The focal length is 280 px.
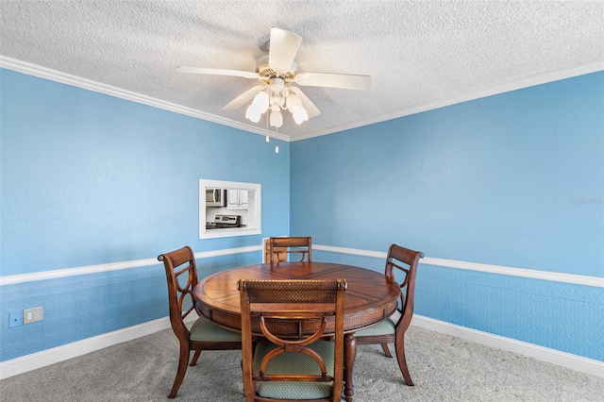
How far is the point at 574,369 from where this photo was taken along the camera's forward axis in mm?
2199

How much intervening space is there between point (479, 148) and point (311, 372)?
2.52 meters

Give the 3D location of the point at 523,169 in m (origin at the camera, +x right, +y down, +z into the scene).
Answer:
(1.94, -0.28, 2.48)

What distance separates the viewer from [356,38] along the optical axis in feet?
6.13

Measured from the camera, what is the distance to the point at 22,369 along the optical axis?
2.16 metres

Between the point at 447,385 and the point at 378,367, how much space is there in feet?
1.61

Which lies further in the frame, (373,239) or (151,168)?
(373,239)

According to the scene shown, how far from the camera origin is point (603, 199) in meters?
2.14

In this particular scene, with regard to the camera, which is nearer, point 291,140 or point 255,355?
point 255,355

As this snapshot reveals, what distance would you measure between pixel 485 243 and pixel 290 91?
2.27 meters

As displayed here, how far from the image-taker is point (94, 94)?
8.43ft

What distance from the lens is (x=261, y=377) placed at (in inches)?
50.4

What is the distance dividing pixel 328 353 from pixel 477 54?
7.49 feet

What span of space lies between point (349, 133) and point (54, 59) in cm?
297

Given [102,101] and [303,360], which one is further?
[102,101]

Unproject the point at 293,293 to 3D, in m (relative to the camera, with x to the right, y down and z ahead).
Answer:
(-0.03, 0.39, 1.19)

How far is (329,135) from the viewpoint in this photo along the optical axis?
395cm

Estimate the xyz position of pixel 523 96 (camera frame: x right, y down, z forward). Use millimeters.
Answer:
(1942, -915, 2484)

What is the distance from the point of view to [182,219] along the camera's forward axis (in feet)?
10.4

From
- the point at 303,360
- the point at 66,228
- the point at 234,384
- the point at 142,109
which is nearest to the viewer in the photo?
the point at 303,360

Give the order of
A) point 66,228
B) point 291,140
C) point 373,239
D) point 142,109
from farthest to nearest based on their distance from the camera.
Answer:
point 291,140 > point 373,239 > point 142,109 > point 66,228

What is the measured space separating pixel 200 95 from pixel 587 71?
3296 mm

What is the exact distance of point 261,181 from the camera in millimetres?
4020
